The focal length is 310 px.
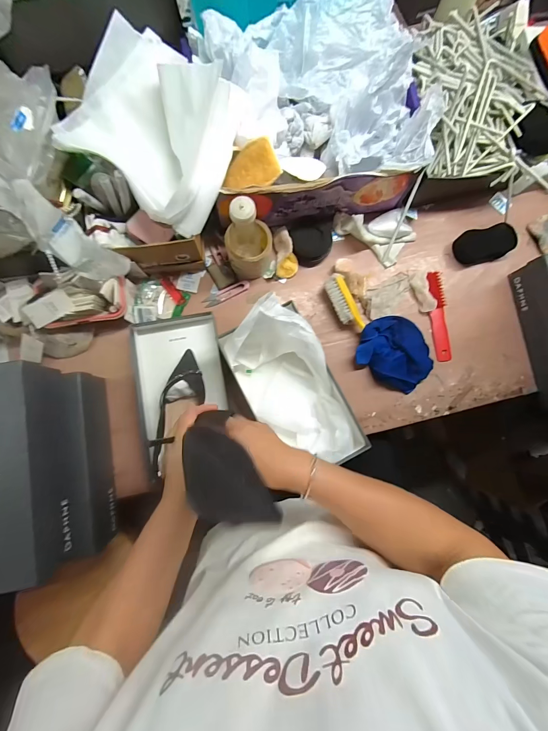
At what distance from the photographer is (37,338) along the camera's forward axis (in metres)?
0.58

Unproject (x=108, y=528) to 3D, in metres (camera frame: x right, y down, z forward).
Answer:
(-0.286, 0.280, 0.535)

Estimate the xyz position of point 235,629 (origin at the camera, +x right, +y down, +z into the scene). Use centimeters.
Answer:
(-3.0, 20.4, 24.0)

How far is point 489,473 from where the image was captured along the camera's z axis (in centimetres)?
108.2

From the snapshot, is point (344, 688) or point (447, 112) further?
point (447, 112)

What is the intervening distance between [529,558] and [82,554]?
133.0 centimetres

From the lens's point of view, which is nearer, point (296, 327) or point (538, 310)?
point (296, 327)

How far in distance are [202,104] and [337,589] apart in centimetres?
65.5

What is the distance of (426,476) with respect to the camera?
129.5 cm

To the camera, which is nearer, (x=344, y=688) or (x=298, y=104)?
(x=344, y=688)

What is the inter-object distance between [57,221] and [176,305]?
0.23 m

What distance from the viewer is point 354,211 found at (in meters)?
0.65

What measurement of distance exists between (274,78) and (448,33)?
1.267ft

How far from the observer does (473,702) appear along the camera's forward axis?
0.17 metres

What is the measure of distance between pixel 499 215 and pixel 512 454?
76.0cm

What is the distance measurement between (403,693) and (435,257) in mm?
715

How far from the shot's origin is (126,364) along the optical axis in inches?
23.45

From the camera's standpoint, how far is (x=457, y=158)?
599 millimetres

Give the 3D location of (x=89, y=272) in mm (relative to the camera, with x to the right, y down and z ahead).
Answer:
(-315, -160, 532)

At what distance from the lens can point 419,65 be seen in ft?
1.93

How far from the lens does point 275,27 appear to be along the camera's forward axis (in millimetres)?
506

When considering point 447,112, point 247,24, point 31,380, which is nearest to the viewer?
point 31,380

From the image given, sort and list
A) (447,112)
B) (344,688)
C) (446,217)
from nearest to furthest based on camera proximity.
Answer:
(344,688), (447,112), (446,217)
